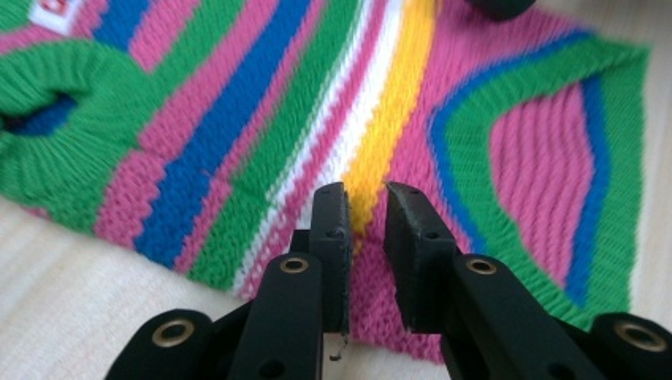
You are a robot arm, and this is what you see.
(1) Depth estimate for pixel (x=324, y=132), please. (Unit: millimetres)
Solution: 126
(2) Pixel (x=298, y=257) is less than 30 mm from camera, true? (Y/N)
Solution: N
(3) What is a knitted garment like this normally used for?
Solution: Wearing to keep warm
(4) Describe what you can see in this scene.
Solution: A colorful striped knitted garment lies on a light, wood-like surface. The black jaws of a gripper reach in from the bottom of the view, over the edge of the knitting.
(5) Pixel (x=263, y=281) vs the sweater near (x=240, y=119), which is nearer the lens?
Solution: pixel (x=263, y=281)
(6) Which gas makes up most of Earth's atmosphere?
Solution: Nitrogen
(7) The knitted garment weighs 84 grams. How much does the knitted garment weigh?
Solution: The knitted garment weighs 84 grams.
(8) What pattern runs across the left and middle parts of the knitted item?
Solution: Multicolored stripes
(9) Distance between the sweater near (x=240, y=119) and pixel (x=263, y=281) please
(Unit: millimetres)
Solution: 77
